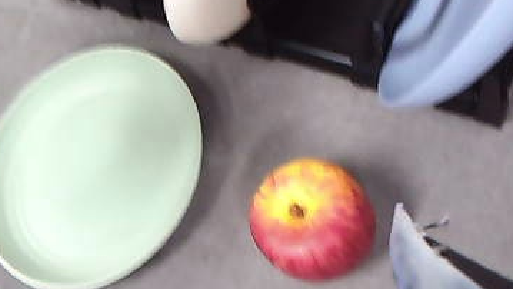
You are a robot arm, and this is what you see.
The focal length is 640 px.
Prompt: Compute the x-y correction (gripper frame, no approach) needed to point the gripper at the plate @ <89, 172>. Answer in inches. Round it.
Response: Aligning the claw with the plate @ <89, 172> in the gripper's frame takes 3in left and 6in down.

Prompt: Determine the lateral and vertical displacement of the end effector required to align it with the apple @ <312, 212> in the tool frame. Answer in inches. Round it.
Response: The in-plane displacement from the gripper axis to the apple @ <312, 212> amounts to 3in right and 4in down.

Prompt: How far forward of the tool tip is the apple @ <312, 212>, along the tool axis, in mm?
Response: To be level with the apple @ <312, 212>, the gripper must still advance 209mm.

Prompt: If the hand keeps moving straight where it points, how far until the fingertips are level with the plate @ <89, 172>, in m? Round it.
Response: The remaining forward travel before the fingers are even with the plate @ <89, 172> is 0.36m.

